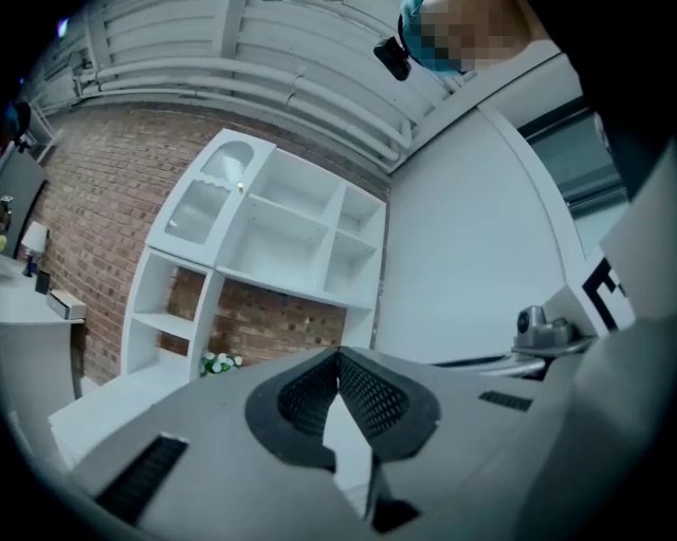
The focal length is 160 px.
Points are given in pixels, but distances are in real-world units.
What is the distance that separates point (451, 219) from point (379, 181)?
880 mm

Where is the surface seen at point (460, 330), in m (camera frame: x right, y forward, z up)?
(0.625, 0.662, -0.312)

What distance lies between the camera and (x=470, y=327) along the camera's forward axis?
0.62 metres

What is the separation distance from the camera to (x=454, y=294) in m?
0.75

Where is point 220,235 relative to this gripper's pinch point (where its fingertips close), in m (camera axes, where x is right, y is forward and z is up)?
(-0.425, 0.383, 0.175)

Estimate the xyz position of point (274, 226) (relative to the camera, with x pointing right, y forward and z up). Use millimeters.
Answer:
(-334, 805, 225)

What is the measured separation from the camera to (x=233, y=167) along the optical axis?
0.56m

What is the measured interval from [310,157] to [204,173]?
0.89 m

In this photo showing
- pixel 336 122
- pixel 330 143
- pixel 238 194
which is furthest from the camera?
pixel 330 143

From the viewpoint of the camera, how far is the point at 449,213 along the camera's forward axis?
2.931 ft

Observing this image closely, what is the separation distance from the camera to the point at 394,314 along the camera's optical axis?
3.503 ft

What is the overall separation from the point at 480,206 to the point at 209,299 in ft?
4.63

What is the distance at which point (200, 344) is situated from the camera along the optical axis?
0.47m

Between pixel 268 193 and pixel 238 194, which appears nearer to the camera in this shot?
pixel 238 194

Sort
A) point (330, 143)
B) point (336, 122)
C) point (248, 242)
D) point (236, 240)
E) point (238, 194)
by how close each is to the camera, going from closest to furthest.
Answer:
point (238, 194) < point (236, 240) < point (248, 242) < point (336, 122) < point (330, 143)

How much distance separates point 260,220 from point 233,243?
0.638 ft

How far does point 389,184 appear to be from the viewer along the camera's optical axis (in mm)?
1537

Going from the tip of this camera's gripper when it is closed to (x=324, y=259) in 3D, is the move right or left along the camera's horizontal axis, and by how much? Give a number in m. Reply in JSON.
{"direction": "left", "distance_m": 0.064}

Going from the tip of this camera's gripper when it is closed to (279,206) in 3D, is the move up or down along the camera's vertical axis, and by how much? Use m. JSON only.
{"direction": "up", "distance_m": 0.320}

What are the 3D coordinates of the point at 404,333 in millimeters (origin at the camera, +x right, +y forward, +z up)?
(434, 944, -417)

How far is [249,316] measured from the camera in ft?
2.51

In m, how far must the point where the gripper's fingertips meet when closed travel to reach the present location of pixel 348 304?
0.62

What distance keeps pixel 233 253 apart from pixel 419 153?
1753 mm

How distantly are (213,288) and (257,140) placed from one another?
2.400 ft

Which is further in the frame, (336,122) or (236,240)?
(336,122)

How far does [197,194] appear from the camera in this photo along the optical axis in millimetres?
478

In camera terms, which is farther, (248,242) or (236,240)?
(248,242)
